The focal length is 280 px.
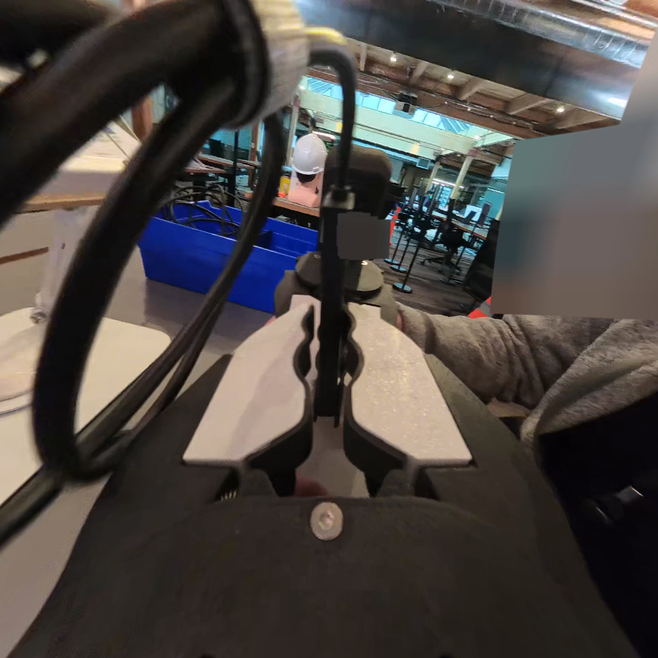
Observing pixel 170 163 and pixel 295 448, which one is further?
pixel 295 448

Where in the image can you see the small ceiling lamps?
(450, 75)

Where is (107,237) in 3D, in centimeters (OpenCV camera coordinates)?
(-3.3, -1.4, 4.2)

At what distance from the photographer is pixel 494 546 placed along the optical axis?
46 millimetres

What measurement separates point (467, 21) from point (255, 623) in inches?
185.79

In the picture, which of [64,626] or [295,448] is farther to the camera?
[295,448]

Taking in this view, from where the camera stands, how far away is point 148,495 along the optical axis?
56 millimetres

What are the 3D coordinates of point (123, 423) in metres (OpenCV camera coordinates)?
(-0.058, 0.026, 0.077)

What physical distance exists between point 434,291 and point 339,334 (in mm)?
3689

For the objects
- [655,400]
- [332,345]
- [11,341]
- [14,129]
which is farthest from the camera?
[11,341]

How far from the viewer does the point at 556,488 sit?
0.262m

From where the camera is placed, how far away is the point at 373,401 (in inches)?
3.02

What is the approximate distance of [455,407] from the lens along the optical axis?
7.5 centimetres

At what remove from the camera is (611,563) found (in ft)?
0.672

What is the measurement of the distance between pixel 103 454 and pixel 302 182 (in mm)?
1947

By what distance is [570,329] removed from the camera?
1.077ft

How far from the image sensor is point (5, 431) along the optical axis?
0.645 feet

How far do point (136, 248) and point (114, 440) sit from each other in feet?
1.905
